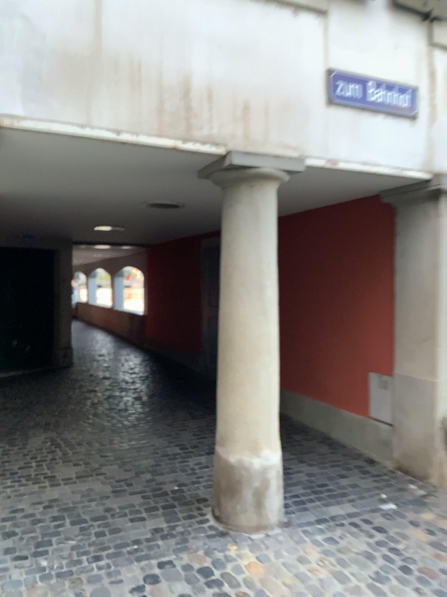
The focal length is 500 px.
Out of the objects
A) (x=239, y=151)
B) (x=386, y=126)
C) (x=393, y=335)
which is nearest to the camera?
(x=239, y=151)

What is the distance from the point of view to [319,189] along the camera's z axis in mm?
3932

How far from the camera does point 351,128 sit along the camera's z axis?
10.5 feet

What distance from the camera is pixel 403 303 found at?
13.0 feet

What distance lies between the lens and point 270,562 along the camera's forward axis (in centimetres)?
266

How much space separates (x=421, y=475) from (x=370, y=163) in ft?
7.60

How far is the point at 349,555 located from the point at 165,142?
2.45 metres

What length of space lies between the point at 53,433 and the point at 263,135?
130 inches

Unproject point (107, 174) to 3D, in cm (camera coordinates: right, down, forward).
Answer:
(-76, -77, 332)

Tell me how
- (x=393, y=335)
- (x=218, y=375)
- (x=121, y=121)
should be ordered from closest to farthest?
(x=121, y=121) → (x=218, y=375) → (x=393, y=335)

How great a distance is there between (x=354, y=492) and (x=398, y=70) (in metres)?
2.90

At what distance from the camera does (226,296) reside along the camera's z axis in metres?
3.02

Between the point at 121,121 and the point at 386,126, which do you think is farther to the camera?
the point at 386,126

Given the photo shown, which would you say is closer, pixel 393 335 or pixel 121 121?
pixel 121 121

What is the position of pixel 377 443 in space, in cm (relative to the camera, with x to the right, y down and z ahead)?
(128, 125, 417)

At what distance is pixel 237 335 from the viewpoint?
2992 millimetres

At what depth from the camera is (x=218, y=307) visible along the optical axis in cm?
308

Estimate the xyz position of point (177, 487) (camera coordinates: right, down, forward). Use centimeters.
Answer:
(-32, 136, 350)

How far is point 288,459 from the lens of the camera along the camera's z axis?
4.16 m

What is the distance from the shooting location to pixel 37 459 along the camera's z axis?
398cm

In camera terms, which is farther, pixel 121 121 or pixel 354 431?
pixel 354 431

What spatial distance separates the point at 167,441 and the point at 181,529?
154 centimetres

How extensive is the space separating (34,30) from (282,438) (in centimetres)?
380
